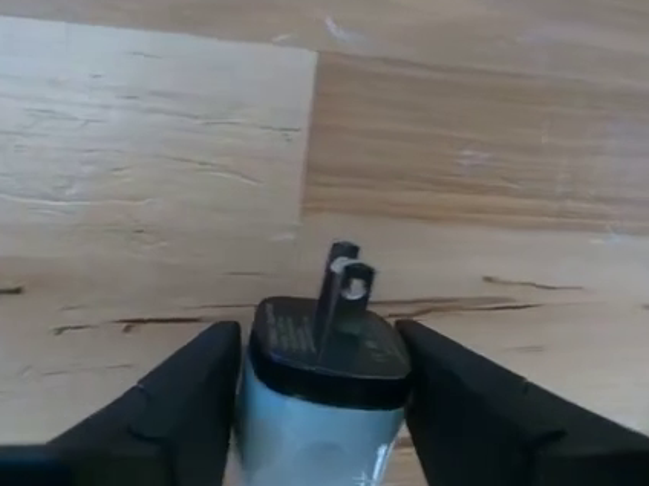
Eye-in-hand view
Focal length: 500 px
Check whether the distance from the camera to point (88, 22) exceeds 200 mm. No
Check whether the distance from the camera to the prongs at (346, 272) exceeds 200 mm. No
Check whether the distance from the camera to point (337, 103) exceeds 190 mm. No
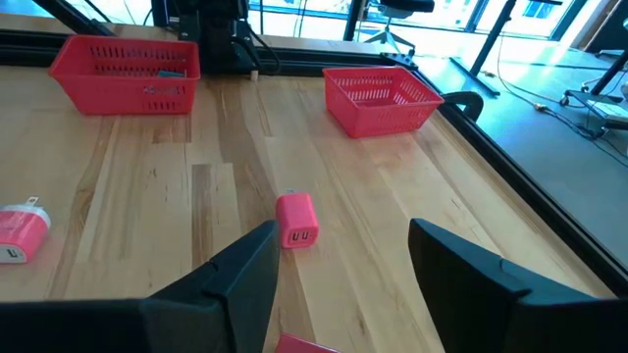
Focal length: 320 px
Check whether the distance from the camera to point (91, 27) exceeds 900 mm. No
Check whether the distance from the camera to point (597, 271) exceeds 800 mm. No
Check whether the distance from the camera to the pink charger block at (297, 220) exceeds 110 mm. Yes
